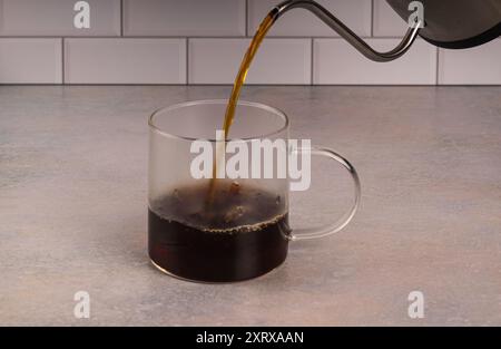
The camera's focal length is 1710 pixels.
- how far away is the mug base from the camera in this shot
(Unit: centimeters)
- 102.0cm
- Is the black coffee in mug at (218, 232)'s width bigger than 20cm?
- No
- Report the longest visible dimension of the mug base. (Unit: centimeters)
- 7.8cm
